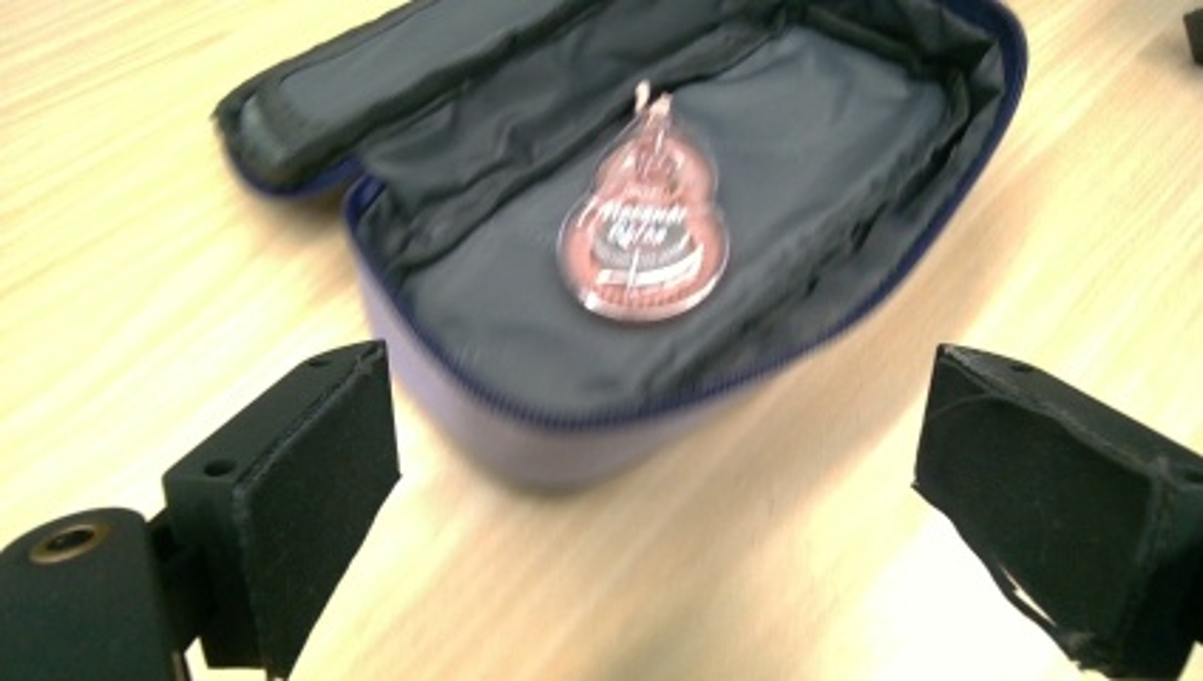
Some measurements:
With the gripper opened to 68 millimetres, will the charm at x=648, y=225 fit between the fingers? yes
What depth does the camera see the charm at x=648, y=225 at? 196 millimetres, roughly.
